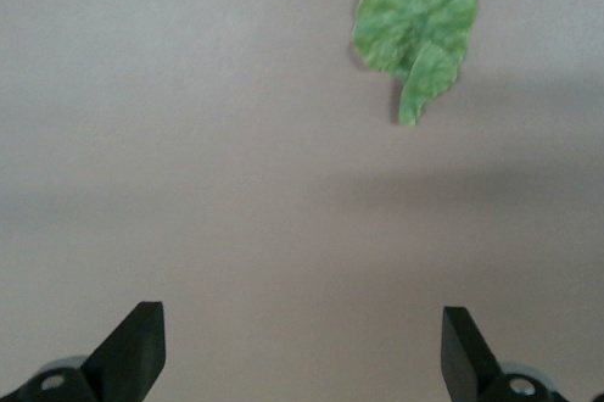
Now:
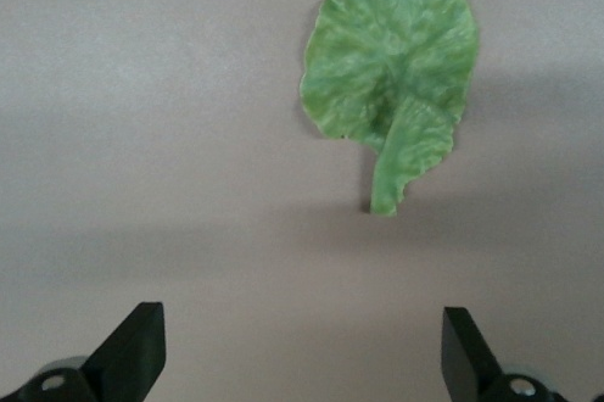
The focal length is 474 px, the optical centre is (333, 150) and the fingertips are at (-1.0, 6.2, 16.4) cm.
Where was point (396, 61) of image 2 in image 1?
[419, 17]
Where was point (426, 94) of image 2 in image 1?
[439, 41]
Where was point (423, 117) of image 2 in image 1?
[436, 56]
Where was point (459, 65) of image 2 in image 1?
[463, 21]
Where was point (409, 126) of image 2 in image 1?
[426, 62]
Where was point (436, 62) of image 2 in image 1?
[447, 19]
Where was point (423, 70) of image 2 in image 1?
[437, 24]
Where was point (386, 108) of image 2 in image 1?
[411, 50]
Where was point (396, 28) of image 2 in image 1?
out of view
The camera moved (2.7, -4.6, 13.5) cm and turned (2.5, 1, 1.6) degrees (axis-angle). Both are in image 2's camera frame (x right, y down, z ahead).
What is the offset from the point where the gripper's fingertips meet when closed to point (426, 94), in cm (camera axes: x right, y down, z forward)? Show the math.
Same point in image 1: (439, 41)
Lens distortion: small
Corrected for the turn = (439, 41) rotated by (-2.5, -1, -1.6) degrees = (427, 60)
Parallax in y = 60 − 94 = -34 px
Pixels from centre = 60 − 150 = -90 px
Depth = (focal length × move down − pixels from centre × move ahead) ÷ parallax = (474 × (-4.6) − (-90) × 13.5) ÷ (-34) = (-2180.4 − (-1215)) ÷ (-34) = -965.4 ÷ (-34) = 28.4 cm
Right of the camera = (x − centre x) × depth ÷ focal length = (426 − 333) × 28.4 ÷ 474 = 5.6 cm
Down from the camera = (y − centre y) × depth ÷ focal length = (94 − 150) × 28.4 ÷ 474 = -3.4 cm
From the fingertips = (right, down, depth) − fingertips = (5.6, -3.4, 28.4) − (-1.0, 6.2, 16.4) = (6.6, -9.6, 12.0) cm
Between the fingers? no
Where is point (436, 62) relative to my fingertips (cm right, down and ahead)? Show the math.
Same point in image 1: (447, 19)
Lens distortion: small
Corrected for the turn = (447, 19) rotated by (-2.5, -1, -1.6) degrees = (434, 39)
Parallax in y = 39 − 62 = -23 px
Pixels from centre = 39 − 150 = -111 px
Depth = (focal length × move down − pixels from centre × move ahead) ÷ parallax = (474 × (-4.6) − (-111) × 13.5) ÷ (-23) = (-2180.4 − (-1498.5)) ÷ (-23) = -681.9 ÷ (-23) = 29.6 cm
Right of the camera = (x − centre x) × depth ÷ focal length = (436 − 333) × 29.6 ÷ 474 = 6.4 cm
Down from the camera = (y − centre y) × depth ÷ focal length = (62 − 150) × 29.6 ÷ 474 = -5.5 cm
From the fingertips = (right, down, depth) − fingertips = (6.4, -5.5, 29.6) − (-1.0, 6.2, 16.4) = (7.4, -11.7, 13.2) cm
Between the fingers? no
